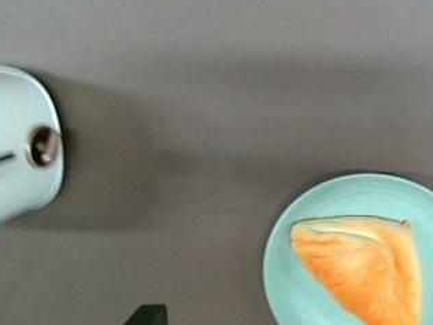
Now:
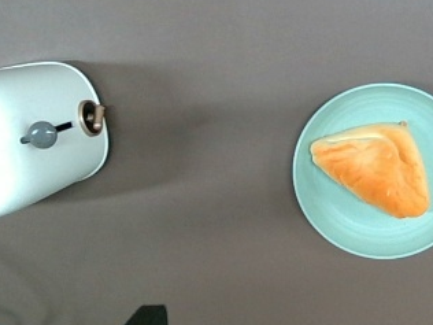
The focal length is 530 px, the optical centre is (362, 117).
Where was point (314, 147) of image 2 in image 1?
[296, 232]
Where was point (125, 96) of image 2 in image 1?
[91, 122]
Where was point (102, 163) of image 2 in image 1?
[52, 194]
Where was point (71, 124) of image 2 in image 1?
[13, 153]
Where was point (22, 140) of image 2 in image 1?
out of view
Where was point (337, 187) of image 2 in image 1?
[315, 279]
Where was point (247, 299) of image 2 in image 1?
out of view
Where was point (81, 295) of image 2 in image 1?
out of view
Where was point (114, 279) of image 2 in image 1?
[46, 321]
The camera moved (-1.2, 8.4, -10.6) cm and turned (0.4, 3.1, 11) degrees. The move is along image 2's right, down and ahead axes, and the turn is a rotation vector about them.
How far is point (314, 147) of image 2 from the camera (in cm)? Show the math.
Same point in image 1: (296, 232)
Lens distortion: small
Without the rotation = (296, 232) rotated by (-0.4, -3.1, -11) degrees = (291, 250)
Disparity in y = 250 - 147 = 103 px
Pixels from centre = 250 - 117 = 133 px
Depth = (focal length * move down - pixels from centre * move ahead) / disparity = (530 * 8.4 - 133 * (-10.6)) / 103 = (4452 - (-1409.8)) / 103 = 5861.8 / 103 = 56.9 cm
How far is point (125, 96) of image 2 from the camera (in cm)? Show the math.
Same point in image 1: (91, 122)
Lens distortion: small
Without the rotation = (91, 122) rotated by (-0.4, -3.1, -11) degrees = (60, 182)
Disparity in y = 182 - 96 = 86 px
Pixels from centre = 182 - 117 = 65 px
Depth = (focal length * move down - pixels from centre * move ahead) / disparity = (530 * 8.4 - 65 * (-10.6)) / 86 = (4452 - (-689)) / 86 = 5141 / 86 = 59.8 cm
